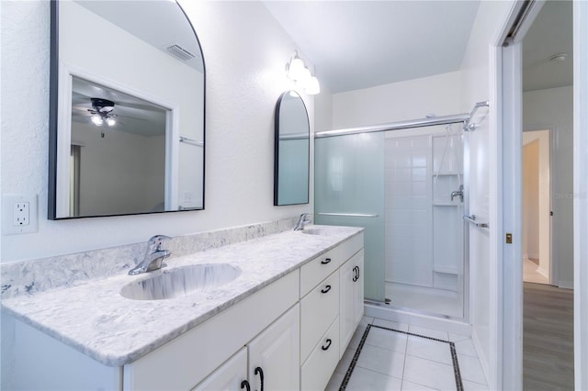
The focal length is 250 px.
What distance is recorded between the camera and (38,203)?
0.77 metres

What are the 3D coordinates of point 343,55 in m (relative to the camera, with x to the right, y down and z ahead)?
(0.47, -1.35, 2.43)

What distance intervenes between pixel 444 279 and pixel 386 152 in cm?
156

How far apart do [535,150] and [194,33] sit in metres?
5.06

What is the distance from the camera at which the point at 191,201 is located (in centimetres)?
126

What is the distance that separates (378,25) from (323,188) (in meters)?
1.45

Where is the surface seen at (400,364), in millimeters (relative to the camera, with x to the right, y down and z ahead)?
(696, 1112, 1657)

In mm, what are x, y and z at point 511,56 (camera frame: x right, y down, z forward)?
(1125, -721, 1308)

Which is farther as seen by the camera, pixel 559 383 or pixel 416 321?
pixel 416 321

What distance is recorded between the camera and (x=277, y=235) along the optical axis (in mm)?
1788

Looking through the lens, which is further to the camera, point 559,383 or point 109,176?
point 559,383

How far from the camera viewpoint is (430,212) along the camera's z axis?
2814 mm

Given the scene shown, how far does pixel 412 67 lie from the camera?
8.66 feet

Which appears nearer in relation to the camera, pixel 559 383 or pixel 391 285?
pixel 559 383

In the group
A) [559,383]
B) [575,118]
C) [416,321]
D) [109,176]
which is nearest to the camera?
[575,118]

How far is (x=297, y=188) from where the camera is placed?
2252mm

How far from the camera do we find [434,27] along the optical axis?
202 cm

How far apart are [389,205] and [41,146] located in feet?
9.79

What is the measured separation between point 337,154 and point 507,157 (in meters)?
1.39

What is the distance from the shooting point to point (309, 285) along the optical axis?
3.82ft

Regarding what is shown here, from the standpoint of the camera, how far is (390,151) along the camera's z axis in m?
3.04

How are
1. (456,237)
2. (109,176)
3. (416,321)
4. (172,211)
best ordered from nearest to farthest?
(109,176), (172,211), (416,321), (456,237)

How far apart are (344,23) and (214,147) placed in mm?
1471
